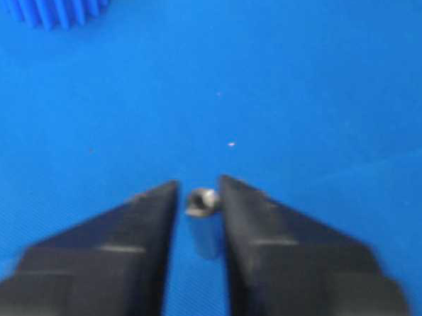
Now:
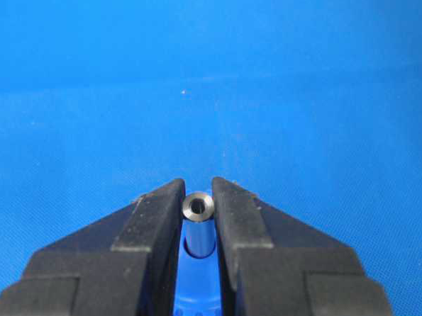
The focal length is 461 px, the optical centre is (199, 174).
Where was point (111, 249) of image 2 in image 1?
on the gripper
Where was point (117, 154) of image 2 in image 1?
out of view
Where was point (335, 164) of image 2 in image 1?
out of view
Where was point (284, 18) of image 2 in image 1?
out of view
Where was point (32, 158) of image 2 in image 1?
out of view
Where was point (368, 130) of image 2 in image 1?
out of view
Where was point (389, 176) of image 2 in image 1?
out of view
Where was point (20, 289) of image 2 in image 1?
on the gripper
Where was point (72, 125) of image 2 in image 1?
out of view
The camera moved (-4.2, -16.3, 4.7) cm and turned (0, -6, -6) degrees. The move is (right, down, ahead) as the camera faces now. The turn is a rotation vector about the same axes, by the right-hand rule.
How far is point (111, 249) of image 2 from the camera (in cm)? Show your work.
Match in image 1: it moves with the camera, so can't triangulate
Depth ≈ 8.6 cm
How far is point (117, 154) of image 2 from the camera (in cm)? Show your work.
Match in image 1: out of view, so can't triangulate
Depth ≈ 26.1 cm
